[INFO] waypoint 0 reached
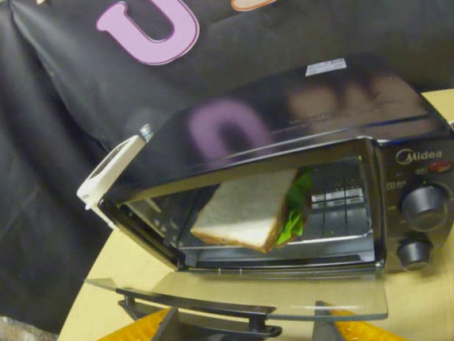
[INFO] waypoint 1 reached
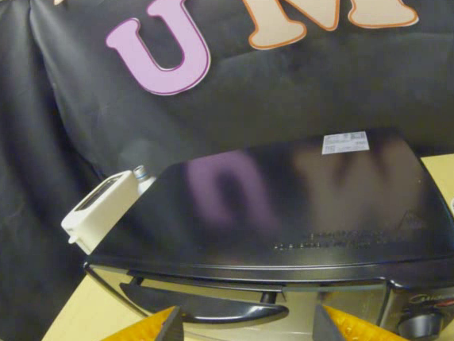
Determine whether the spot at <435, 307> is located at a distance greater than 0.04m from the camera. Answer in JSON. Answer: {"value": true}
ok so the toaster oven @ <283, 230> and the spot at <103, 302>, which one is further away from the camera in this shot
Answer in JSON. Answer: {"value": "spot at <103, 302>"}
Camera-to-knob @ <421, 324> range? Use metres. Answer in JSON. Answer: {"value_m": 0.090}
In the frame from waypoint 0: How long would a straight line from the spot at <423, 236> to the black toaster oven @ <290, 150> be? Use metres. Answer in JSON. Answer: {"value_m": 0.130}
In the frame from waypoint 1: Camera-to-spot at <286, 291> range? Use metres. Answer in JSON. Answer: {"value_m": 0.123}
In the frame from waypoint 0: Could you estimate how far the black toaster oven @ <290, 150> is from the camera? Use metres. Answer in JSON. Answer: {"value_m": 0.156}
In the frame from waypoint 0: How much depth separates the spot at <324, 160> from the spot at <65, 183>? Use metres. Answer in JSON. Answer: {"value_m": 0.621}
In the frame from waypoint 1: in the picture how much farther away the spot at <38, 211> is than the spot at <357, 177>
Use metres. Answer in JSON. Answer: {"value_m": 0.487}
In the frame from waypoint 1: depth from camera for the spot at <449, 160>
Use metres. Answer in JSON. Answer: {"value_m": 0.402}
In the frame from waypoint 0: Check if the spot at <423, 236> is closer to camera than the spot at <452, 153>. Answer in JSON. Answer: {"value": false}
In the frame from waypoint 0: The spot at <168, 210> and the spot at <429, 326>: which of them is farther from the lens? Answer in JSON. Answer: {"value": "spot at <168, 210>"}
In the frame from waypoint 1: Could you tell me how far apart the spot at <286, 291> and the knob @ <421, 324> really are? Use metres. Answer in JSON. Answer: {"value_m": 0.087}
